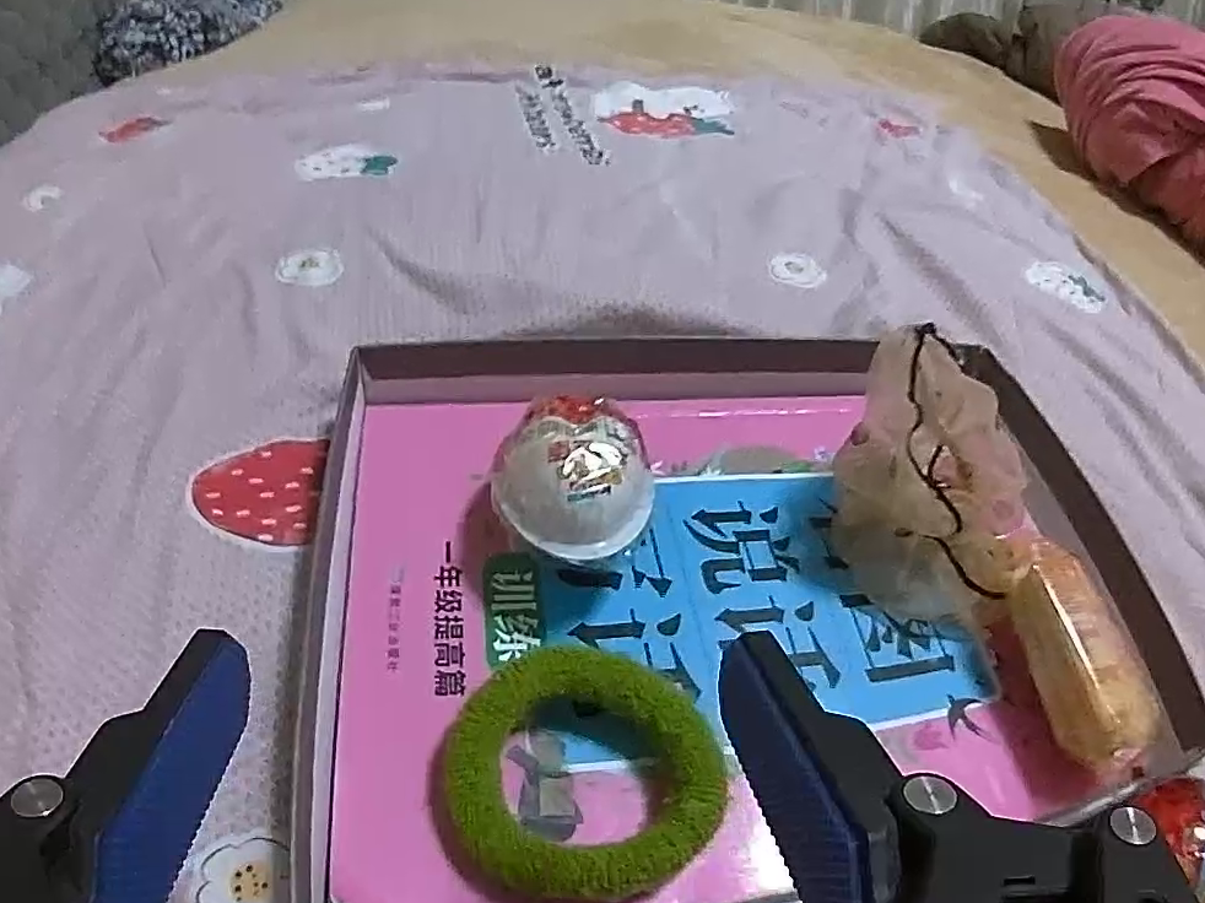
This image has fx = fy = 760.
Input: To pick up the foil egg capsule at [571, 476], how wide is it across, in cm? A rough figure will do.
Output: About 5 centimeters
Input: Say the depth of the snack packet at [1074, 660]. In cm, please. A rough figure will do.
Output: About 18 centimeters
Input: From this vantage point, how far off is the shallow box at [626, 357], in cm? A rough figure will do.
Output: About 32 centimeters
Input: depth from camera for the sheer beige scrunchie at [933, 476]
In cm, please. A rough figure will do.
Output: About 23 centimeters
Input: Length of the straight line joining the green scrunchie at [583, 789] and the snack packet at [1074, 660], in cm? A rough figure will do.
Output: About 17 centimeters
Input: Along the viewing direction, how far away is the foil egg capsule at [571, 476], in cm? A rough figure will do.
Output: About 23 centimeters
